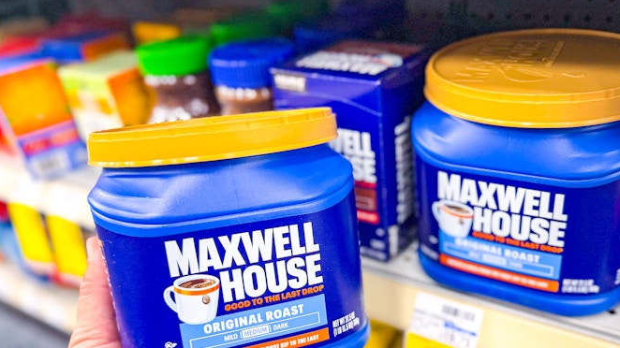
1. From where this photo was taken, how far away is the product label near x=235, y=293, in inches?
20.0 inches
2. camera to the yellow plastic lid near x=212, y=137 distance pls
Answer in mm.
476 millimetres
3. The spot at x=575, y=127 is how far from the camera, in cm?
50.6 centimetres
